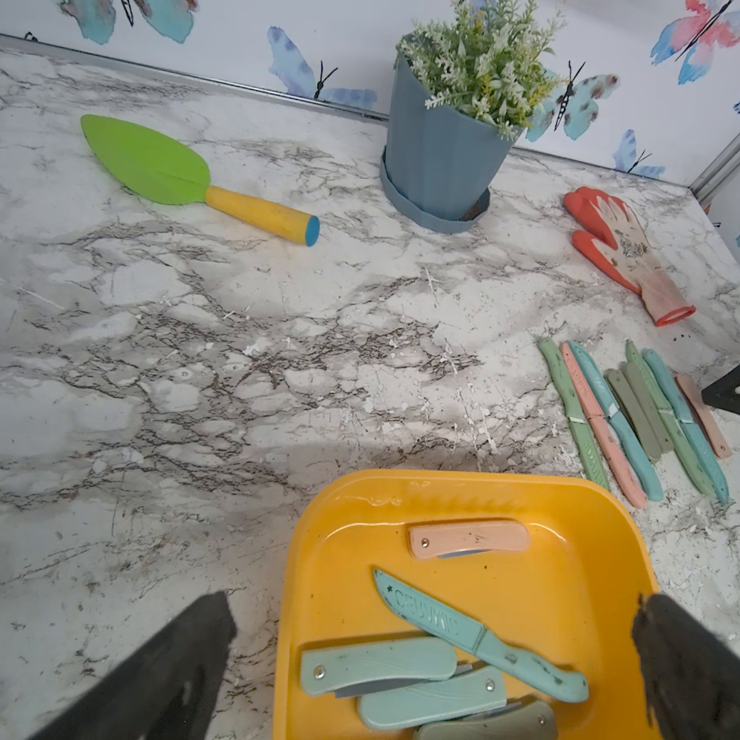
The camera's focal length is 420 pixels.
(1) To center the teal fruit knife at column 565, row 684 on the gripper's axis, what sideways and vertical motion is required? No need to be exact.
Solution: 9 cm to the right / 21 cm down
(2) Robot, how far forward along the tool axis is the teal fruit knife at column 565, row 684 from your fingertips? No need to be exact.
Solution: ~10 cm
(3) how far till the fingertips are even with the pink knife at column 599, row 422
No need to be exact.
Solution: ~28 cm
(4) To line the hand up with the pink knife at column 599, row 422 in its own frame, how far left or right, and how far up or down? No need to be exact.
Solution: 17 cm to the right / 13 cm down
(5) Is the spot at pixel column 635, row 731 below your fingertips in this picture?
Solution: yes
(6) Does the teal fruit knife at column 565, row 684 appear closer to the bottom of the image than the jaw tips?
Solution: yes
